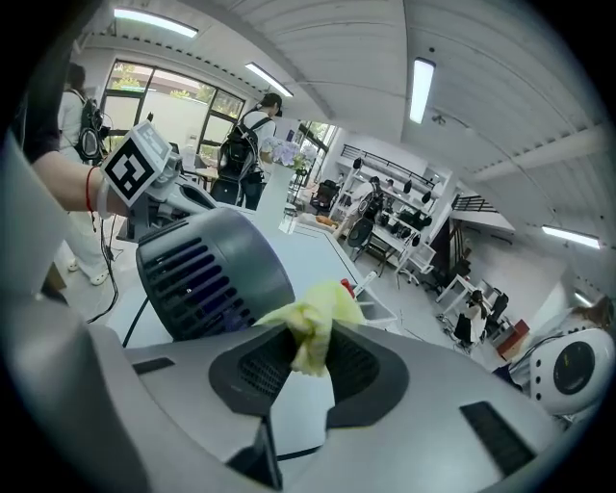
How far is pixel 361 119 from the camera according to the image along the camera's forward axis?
8.446 ft

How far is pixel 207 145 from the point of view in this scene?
3.065m

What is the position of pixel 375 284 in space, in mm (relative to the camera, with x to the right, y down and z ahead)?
(1040, 580, 2191)

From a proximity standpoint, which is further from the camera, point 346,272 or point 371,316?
point 346,272

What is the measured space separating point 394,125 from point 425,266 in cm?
297.5

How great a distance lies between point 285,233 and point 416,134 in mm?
3574

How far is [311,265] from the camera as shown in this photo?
458 millimetres

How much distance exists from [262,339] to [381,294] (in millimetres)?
2320

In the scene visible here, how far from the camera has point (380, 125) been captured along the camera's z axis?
2447mm

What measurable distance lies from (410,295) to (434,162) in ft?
9.987

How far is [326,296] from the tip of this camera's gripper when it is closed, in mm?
27

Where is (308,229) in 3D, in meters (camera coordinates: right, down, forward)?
(-0.014, -0.093, 0.708)

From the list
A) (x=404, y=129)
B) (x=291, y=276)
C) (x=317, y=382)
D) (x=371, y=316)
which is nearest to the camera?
(x=317, y=382)

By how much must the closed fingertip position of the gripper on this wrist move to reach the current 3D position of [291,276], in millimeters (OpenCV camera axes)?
(-46, 22, 269)

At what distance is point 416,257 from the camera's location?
2.677 metres

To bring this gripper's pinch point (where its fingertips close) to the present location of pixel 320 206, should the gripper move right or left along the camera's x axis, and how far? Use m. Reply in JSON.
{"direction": "right", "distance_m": 0.232}

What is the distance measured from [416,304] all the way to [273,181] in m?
2.834

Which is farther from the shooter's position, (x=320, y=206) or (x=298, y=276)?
(x=320, y=206)

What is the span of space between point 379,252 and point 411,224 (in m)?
0.943

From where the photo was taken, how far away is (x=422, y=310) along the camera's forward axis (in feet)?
6.594

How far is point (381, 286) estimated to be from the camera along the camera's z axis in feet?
7.234

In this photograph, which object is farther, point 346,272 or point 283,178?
point 346,272

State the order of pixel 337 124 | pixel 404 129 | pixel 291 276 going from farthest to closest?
1. pixel 337 124
2. pixel 404 129
3. pixel 291 276

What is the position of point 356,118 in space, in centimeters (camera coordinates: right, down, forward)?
(104.9, -300.6, 261.8)

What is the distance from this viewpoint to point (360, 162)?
2703 millimetres

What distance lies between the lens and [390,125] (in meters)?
2.283

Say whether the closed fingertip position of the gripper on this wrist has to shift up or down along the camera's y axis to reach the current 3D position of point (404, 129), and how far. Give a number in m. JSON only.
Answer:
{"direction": "up", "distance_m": 2.514}
